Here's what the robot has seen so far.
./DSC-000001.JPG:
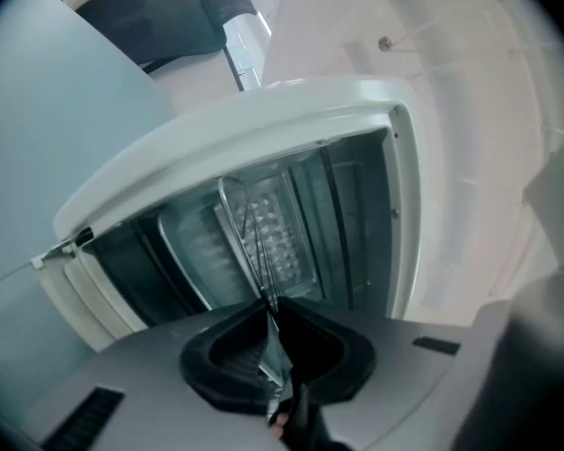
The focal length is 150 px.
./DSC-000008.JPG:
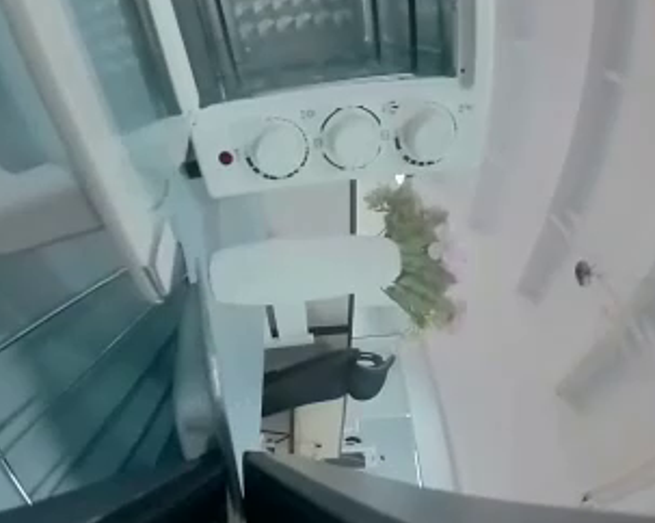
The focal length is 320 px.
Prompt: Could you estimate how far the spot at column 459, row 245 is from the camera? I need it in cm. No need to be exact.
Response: approx. 36 centimeters

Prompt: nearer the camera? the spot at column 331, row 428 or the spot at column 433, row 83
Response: the spot at column 433, row 83

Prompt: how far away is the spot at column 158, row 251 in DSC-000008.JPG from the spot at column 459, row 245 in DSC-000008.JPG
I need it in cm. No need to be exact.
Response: approx. 34 centimeters

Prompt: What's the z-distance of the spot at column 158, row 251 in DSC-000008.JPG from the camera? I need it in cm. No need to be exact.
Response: approx. 8 centimeters

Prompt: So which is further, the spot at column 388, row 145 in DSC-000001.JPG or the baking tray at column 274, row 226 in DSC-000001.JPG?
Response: the baking tray at column 274, row 226 in DSC-000001.JPG

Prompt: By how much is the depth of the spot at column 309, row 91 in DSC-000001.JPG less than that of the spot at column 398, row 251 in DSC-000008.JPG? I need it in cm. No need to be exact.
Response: 30 centimeters

